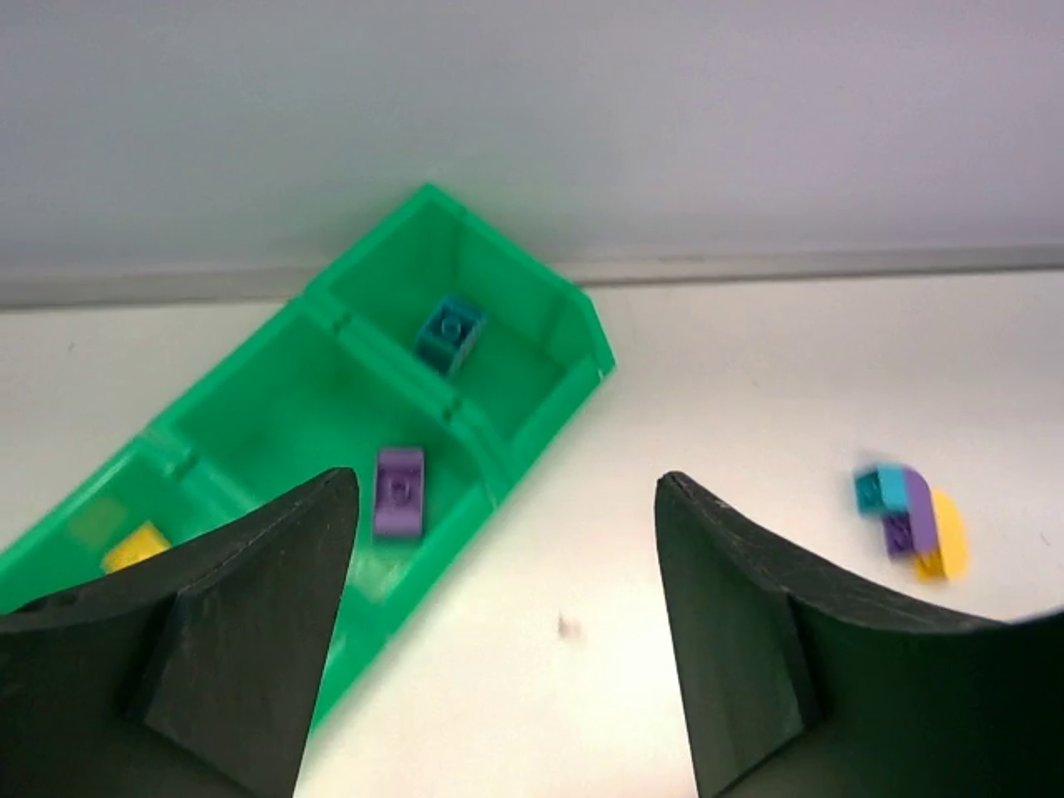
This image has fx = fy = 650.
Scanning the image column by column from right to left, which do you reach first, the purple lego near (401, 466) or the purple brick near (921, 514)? the purple brick
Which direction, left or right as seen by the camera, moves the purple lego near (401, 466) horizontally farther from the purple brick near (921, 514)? left
